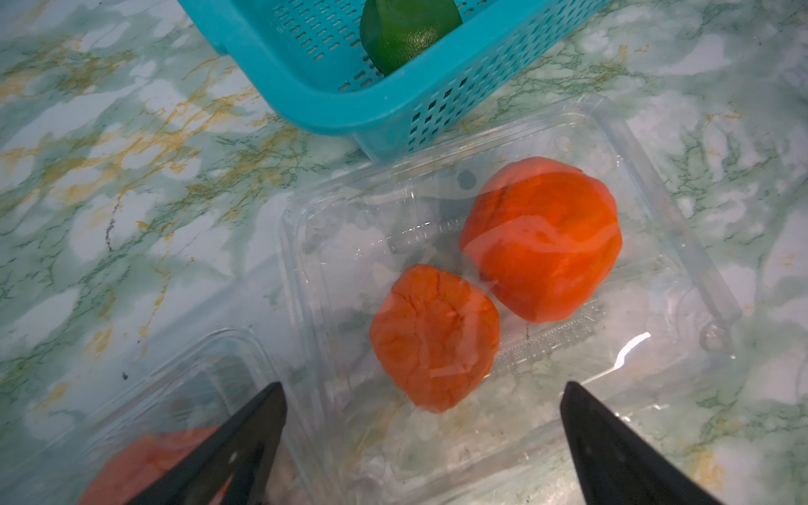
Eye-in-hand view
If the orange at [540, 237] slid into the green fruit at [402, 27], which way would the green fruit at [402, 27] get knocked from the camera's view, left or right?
left
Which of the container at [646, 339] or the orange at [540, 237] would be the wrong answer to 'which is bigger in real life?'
the orange
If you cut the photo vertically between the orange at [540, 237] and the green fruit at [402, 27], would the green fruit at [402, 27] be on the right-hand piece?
no
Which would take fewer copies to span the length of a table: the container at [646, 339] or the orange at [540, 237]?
the container
